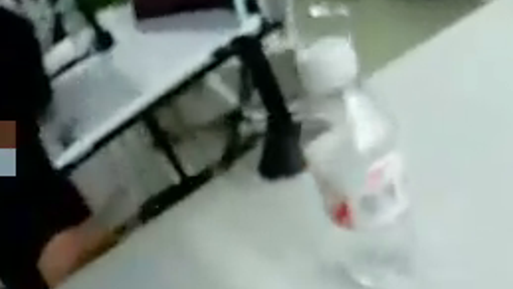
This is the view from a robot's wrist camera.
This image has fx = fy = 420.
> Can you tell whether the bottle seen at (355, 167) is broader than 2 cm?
yes
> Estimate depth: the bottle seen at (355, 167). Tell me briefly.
The bottle seen at (355, 167) sits about 22.7 cm away.
